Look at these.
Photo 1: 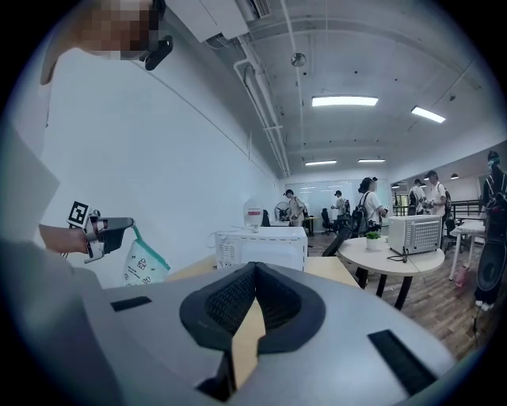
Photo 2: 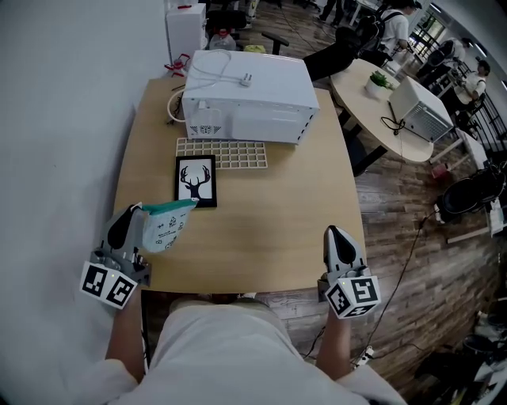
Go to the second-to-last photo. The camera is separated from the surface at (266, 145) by 11.9 ft.
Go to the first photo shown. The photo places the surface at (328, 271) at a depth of 1.9 ft.
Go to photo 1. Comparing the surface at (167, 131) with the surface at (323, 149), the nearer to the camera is the surface at (167, 131).
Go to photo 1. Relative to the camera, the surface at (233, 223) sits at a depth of 5.3 ft.
